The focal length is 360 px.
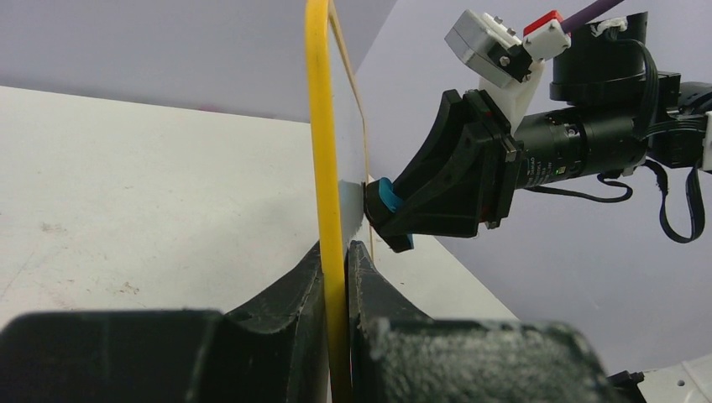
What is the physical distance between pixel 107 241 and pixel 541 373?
0.430m

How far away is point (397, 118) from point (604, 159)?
0.610 m

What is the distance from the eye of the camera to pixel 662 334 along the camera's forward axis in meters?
0.595

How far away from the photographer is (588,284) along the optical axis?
2.137 ft

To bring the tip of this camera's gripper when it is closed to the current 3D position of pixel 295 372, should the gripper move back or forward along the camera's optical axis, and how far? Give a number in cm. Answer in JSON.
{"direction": "back", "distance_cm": 9.2}

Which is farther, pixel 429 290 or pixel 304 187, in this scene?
pixel 304 187

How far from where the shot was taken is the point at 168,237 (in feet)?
1.349

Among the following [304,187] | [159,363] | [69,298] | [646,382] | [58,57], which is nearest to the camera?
[159,363]

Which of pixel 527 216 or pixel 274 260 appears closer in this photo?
pixel 274 260

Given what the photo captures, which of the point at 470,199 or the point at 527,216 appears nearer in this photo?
the point at 470,199

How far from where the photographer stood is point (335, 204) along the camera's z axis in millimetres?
100

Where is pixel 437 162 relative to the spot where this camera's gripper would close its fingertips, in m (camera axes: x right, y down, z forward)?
(0.074, -0.053, 0.150)

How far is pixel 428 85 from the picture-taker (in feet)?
2.605

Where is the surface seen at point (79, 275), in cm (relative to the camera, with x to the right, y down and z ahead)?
(-24.9, 6.3, 32.5)

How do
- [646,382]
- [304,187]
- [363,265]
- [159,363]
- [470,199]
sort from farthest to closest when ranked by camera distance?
[304,187], [646,382], [470,199], [363,265], [159,363]

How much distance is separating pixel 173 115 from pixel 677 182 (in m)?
0.825

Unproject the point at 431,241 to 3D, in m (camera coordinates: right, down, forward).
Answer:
(0.160, 0.074, 0.758)

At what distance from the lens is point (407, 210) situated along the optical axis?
0.959ft

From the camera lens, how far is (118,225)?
15.28 inches

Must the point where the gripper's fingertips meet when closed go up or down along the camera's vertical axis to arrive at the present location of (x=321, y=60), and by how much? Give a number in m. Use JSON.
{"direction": "up", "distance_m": 0.055}

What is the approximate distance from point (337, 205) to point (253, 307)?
3.5cm

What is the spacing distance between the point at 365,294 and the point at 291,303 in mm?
18

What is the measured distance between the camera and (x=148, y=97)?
1.995ft

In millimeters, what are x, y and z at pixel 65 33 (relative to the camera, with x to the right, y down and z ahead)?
(-382, -229, 475)

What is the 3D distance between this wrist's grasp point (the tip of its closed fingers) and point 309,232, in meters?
0.416

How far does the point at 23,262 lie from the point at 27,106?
0.260m

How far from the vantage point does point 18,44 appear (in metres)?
0.453
